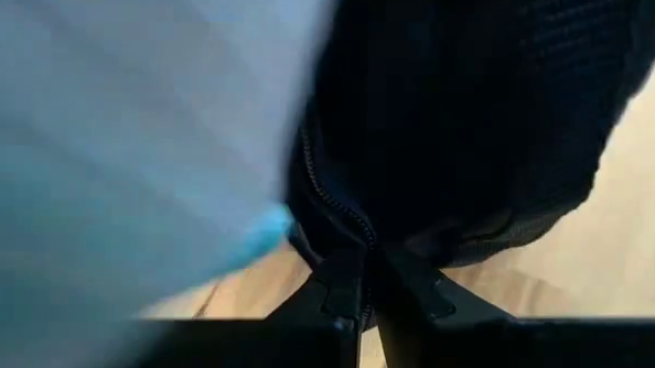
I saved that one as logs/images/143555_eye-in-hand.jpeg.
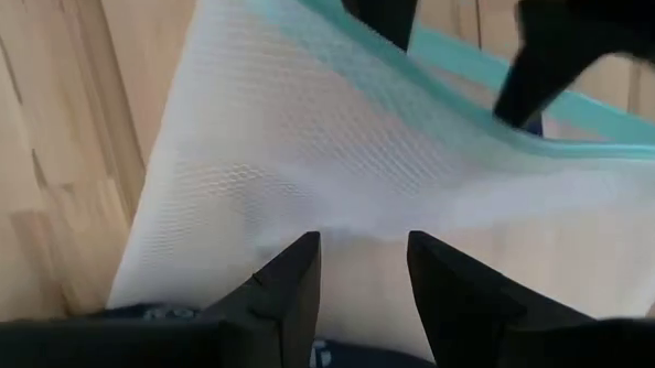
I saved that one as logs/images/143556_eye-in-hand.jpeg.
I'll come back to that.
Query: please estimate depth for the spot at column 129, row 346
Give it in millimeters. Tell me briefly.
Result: Close to 35mm.
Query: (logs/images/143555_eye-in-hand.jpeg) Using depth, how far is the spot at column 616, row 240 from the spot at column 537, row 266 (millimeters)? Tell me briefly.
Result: Looks like 42mm.
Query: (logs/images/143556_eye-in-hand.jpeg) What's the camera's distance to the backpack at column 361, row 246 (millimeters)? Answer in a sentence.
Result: Its depth is about 225mm.
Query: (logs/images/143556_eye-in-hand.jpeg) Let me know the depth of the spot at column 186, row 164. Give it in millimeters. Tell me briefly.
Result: Around 206mm.
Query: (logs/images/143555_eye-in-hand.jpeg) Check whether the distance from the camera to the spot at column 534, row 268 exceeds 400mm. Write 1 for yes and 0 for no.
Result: 0
